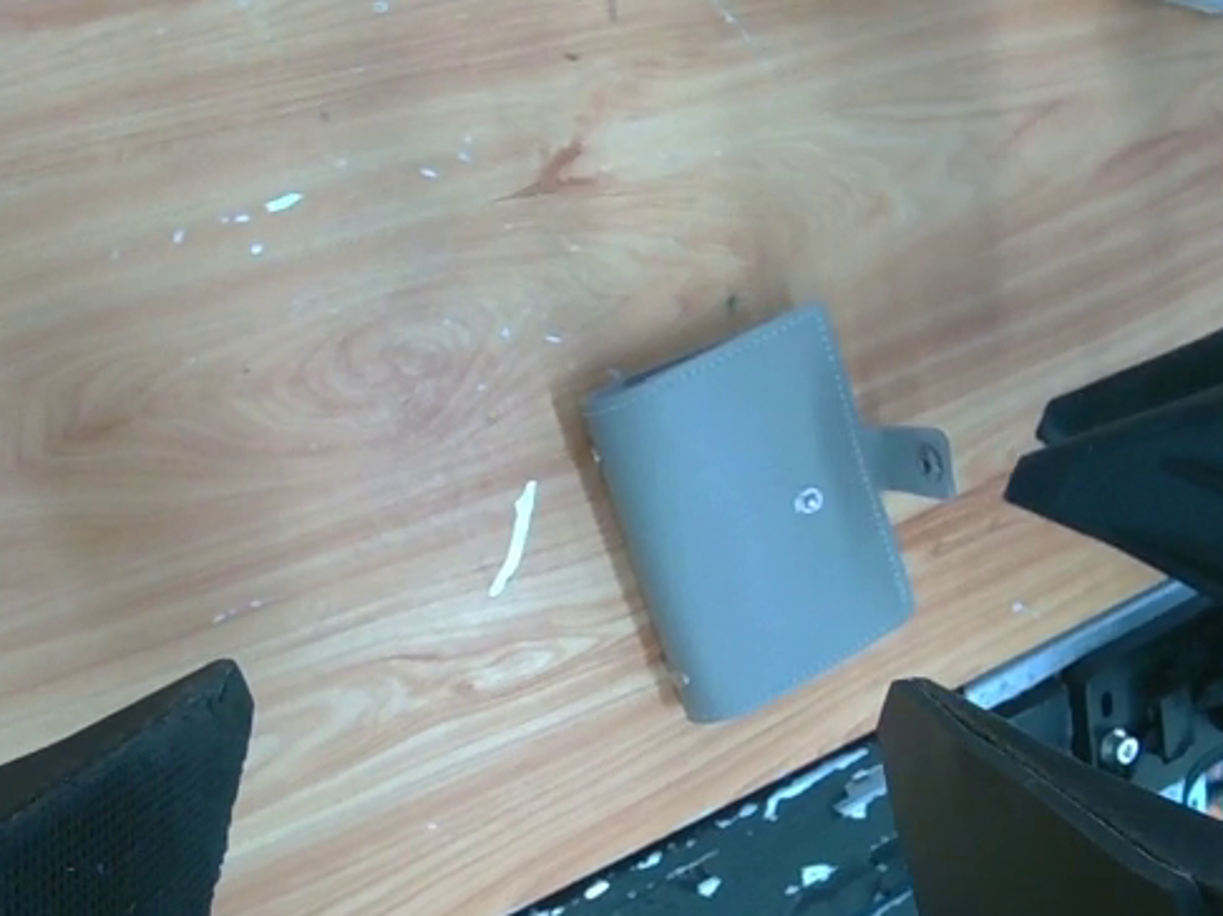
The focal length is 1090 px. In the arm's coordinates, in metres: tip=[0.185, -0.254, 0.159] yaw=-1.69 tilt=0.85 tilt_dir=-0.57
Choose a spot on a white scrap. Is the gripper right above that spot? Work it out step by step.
White scrap: pixel (524, 504)
Going straight down, the gripper lands at: (319, 562)
Gap right in the image ≈ 0.058 m
Gap up in the image ≈ 0.015 m
Image right, in the arm's axes = (cos(yaw), sin(yaw)) = (cos(-1.69), sin(-1.69)) = (-0.119, -0.993)
Image up, in the arm's axes = (-sin(yaw), cos(yaw)) = (0.993, -0.119)
Move = gap right · image right + gap up · image up = 0.058 · (-0.119, -0.993) + 0.015 · (0.993, -0.119) = (0.008, -0.059) m
Target = tip + move = (0.185, -0.254) + (0.008, -0.059) = (0.193, -0.313) m
Length of the move = √(0.008² + (-0.059)²) = 0.060 m
Lined up (within 0.02 m)? 0.060 ≥ 0.02, so no
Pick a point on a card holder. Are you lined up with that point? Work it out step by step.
Card holder: pixel (748, 464)
Going straight down, the gripper lands at: (319, 562)
Gap right in the image ≈ 0.115 m
Gap up in the image ≈ 0.027 m
Image right, in the arm's axes = (cos(yaw), sin(yaw)) = (cos(-1.69), sin(-1.69)) = (-0.119, -0.993)
Image up, in the arm's axes = (-sin(yaw), cos(yaw)) = (0.993, -0.119)
Move = gap right · image right + gap up · image up = 0.115 · (-0.119, -0.993) + 0.027 · (0.993, -0.119) = (0.013, -0.117) m
Target = tip + move = (0.185, -0.254) + (0.013, -0.117) = (0.198, -0.371) m
Length of the move = √(0.013² + (-0.117)²) = 0.118 m
Lined up (within 0.02 m)? 0.118 ≥ 0.02, so no
